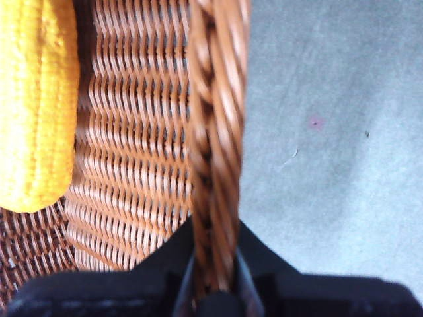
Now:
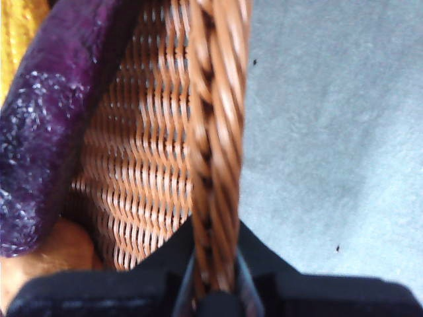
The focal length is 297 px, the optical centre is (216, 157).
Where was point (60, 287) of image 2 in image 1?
on the gripper
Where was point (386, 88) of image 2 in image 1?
hidden
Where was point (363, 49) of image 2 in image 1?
hidden
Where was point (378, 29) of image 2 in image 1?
hidden
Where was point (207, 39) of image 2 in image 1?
moved
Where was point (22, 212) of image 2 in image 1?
out of view
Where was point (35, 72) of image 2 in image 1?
out of view
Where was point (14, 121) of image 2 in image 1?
out of view
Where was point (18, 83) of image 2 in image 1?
out of view
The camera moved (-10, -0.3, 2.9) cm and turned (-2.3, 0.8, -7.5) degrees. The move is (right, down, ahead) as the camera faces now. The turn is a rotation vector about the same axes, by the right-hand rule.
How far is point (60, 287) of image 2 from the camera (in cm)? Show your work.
Same point in image 1: it moves with the camera, so can't triangulate
Depth by eye ≈ 5.4 cm
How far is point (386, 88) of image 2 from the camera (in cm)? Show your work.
Same point in image 1: hidden, so can't triangulate
Depth by eye ≈ 20.5 cm
